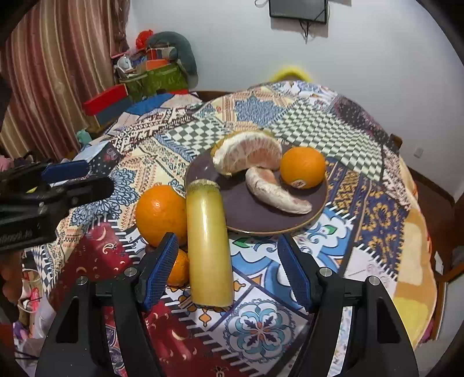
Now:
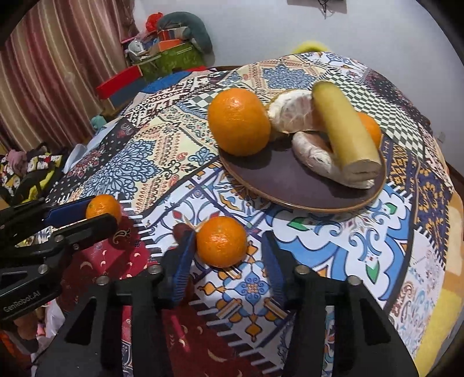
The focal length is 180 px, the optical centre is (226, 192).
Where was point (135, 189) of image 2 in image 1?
[120, 211]
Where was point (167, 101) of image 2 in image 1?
[148, 131]
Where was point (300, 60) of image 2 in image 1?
[271, 91]
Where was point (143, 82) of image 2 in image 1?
[128, 102]
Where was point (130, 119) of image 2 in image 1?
[114, 145]
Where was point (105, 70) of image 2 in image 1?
[94, 85]
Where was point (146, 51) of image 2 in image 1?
[133, 69]
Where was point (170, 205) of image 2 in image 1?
hidden
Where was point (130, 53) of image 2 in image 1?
[118, 70]
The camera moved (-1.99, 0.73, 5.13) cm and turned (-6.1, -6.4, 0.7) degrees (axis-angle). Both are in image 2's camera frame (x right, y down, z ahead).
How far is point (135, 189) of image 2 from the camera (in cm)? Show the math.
In image 1: (120, 211)
Lens distortion: too large to triangulate
Depth ≈ 17.4 cm
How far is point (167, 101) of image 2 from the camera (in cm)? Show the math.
In image 1: (148, 131)
Lens distortion: too large to triangulate
Depth ≈ 31.5 cm
